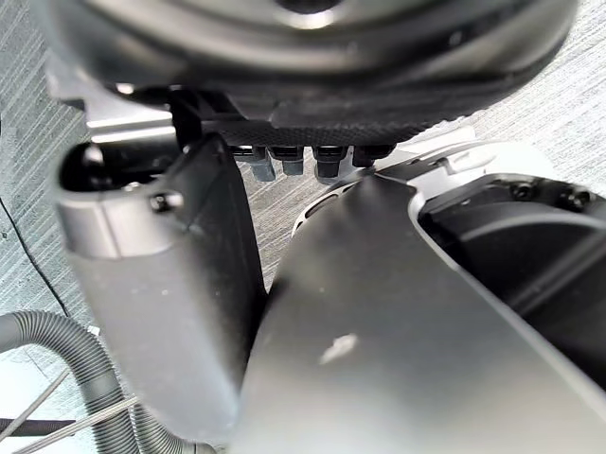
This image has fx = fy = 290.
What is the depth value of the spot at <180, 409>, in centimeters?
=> Roughly 6.1 cm.
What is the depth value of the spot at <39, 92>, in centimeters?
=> Roughly 70.6 cm.
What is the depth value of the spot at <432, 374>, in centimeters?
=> Roughly 4.3 cm.
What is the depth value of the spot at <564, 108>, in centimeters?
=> Roughly 54.7 cm.
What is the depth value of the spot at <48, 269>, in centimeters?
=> Roughly 82.3 cm.
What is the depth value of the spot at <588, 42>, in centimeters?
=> Roughly 51.2 cm.
